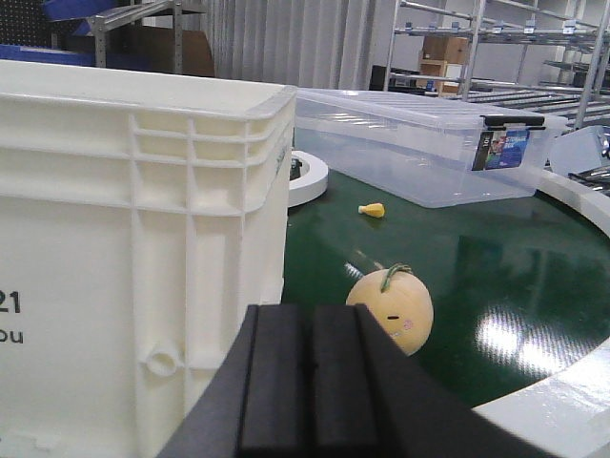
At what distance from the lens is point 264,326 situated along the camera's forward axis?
0.10 m

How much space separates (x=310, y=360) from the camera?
0.09m

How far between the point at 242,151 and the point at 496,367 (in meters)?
0.32

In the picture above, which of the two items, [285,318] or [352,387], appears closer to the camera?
[352,387]

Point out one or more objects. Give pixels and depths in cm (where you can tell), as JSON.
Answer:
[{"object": "tan plush", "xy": [392, 307], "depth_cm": 39.2}, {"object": "clear lidded plastic bin", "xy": [418, 142]}, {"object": "box", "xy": [134, 249], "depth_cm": 24.7}]

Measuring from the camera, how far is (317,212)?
2.620 feet

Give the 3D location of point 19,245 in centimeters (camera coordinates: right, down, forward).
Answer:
(-15.1, 1.5, 25.0)

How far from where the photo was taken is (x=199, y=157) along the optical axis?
0.23 m

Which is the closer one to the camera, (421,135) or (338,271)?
(338,271)

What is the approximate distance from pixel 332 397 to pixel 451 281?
53.8 centimetres

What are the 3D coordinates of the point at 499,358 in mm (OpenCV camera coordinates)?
(177, 129, 442)

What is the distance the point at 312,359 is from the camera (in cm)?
9.4

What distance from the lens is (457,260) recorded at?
0.66m

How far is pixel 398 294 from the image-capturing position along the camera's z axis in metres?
0.40

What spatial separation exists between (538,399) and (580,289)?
327 mm

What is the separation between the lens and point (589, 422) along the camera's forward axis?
315 mm

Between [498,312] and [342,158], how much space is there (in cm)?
64.5

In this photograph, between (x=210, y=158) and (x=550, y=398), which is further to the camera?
(x=550, y=398)
